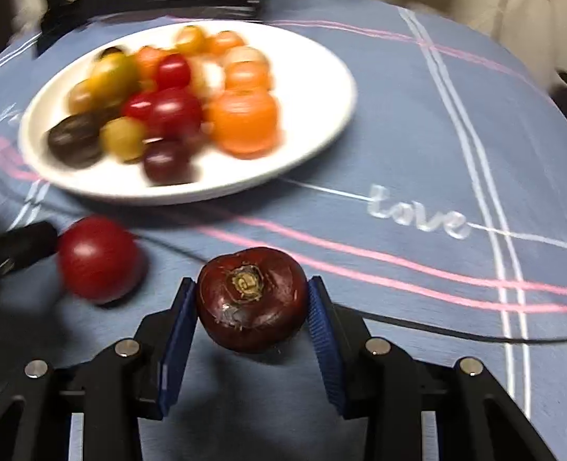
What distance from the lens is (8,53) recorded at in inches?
12.54

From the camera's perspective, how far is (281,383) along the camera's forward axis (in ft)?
0.42

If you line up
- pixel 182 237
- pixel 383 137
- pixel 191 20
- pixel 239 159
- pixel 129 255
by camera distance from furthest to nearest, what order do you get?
pixel 191 20, pixel 383 137, pixel 239 159, pixel 182 237, pixel 129 255

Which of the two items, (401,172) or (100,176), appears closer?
(100,176)

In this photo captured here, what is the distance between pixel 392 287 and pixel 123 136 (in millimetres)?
175

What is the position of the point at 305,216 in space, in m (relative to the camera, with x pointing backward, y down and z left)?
(-0.180, -0.008, -0.012)

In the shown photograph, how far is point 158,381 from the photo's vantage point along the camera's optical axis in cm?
6.8

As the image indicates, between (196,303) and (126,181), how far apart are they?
0.351ft

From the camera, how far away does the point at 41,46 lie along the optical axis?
1.061 feet

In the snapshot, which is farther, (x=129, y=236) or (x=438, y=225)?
(x=438, y=225)

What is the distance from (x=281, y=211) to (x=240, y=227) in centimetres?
2.5

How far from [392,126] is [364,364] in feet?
0.66

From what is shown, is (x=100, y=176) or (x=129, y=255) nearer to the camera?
(x=129, y=255)

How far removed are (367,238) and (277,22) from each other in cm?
33.5

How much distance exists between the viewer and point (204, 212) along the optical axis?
0.585 ft

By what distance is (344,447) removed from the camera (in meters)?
0.11

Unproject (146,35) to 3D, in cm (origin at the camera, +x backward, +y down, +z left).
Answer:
(-26.8, -20.2, 13.9)

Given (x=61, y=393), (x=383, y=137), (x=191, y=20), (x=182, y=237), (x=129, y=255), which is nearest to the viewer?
(x=61, y=393)

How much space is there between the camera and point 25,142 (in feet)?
0.51

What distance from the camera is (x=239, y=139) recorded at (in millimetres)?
181

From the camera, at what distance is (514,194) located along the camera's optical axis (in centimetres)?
19.3

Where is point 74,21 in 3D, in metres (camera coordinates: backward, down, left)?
(-0.357, -0.337, 0.336)
